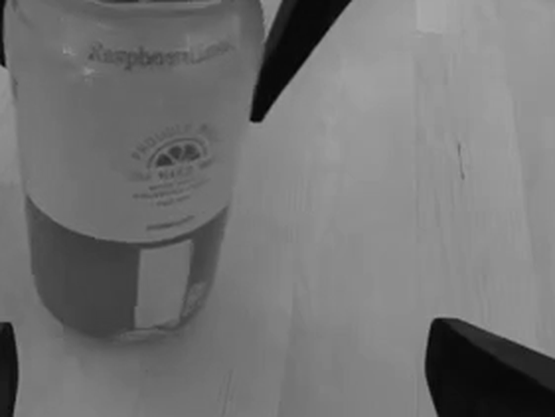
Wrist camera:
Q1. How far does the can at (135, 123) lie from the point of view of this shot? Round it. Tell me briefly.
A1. That's 14 centimeters.

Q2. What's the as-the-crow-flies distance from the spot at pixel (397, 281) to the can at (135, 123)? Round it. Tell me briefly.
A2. My estimate is 15 centimeters.

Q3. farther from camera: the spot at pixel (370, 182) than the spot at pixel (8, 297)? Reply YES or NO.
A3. YES

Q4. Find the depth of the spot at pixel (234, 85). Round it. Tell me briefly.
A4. Looks like 15 centimeters.

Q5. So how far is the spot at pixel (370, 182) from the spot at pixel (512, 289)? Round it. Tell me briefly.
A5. It comes to 7 centimeters.

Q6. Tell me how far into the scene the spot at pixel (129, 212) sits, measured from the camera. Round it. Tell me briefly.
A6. Its depth is about 16 centimeters.

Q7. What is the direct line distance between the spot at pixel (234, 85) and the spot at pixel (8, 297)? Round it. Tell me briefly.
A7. Around 13 centimeters, point to point.

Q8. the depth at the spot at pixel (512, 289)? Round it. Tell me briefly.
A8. Estimated at 27 centimeters.

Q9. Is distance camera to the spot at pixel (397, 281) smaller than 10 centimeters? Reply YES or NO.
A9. NO

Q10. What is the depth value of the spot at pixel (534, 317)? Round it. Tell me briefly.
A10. Its depth is about 26 centimeters.

